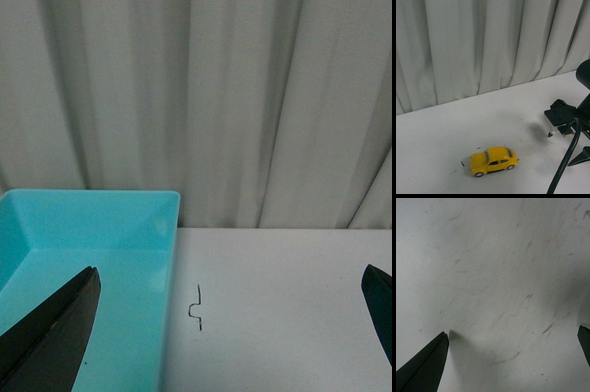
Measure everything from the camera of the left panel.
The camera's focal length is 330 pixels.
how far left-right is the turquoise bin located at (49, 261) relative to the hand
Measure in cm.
left: 22.3 cm
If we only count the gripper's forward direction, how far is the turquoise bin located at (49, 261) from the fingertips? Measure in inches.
11.3 in
